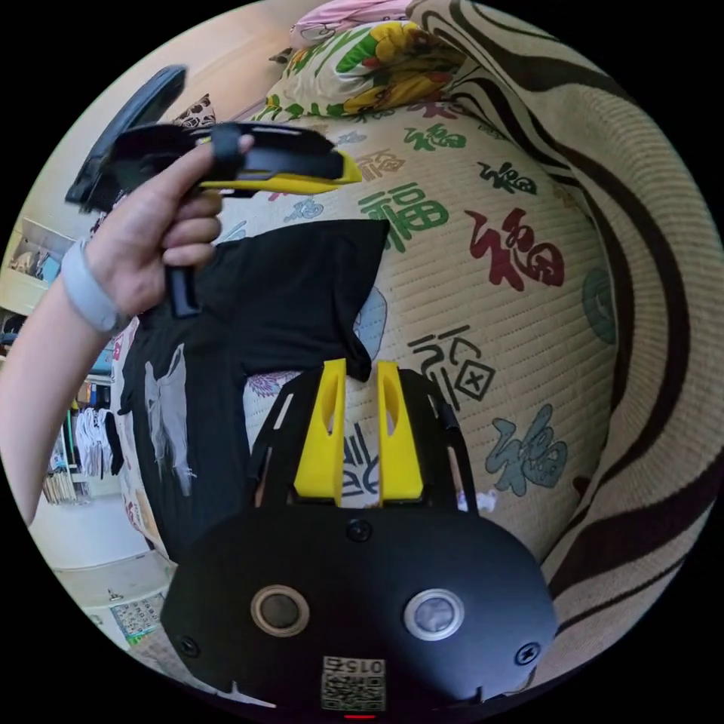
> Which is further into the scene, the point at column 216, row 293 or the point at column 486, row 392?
The point at column 216, row 293.
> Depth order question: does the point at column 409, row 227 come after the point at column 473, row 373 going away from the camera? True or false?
True.
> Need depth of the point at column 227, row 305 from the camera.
10.2in.
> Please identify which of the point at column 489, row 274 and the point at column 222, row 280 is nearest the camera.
The point at column 489, row 274.
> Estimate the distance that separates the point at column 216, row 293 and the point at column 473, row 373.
14.1in.
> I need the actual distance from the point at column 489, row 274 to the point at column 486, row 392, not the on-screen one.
4.7in.
